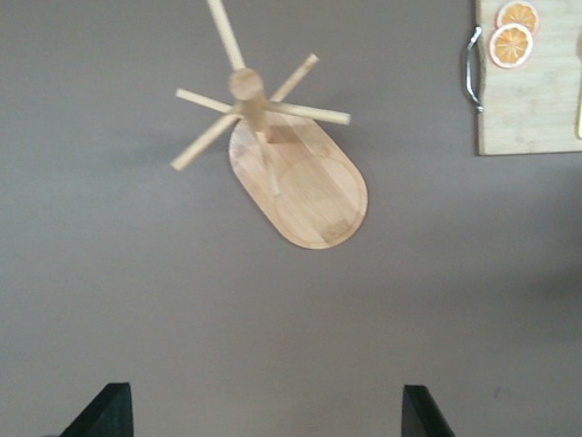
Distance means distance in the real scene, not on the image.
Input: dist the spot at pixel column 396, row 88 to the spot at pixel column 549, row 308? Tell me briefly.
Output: Approximately 392 mm.
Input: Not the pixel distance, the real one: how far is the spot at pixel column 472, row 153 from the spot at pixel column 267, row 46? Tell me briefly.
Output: Estimated: 323 mm.
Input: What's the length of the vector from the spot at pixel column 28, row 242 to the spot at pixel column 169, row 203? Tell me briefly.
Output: That's roughly 205 mm.
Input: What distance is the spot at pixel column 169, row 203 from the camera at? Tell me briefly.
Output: Close to 643 mm.
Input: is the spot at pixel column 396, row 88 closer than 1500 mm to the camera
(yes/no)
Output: yes
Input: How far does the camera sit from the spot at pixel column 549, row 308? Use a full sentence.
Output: The spot at pixel column 549, row 308 sits about 663 mm away.
